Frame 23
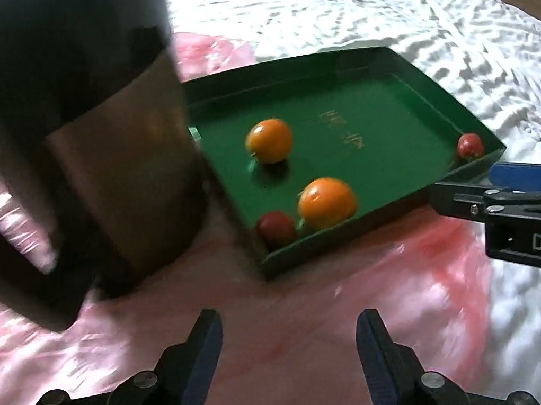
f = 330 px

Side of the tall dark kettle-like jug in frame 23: left.
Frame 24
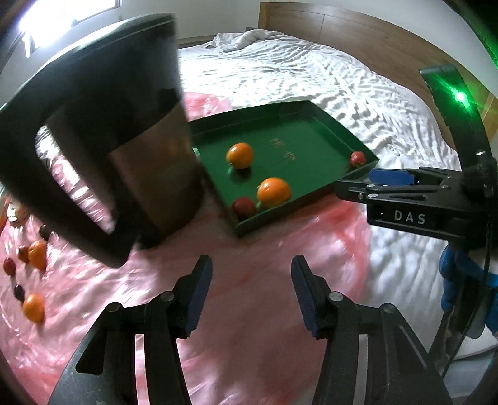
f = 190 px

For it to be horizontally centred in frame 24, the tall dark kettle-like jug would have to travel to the right.
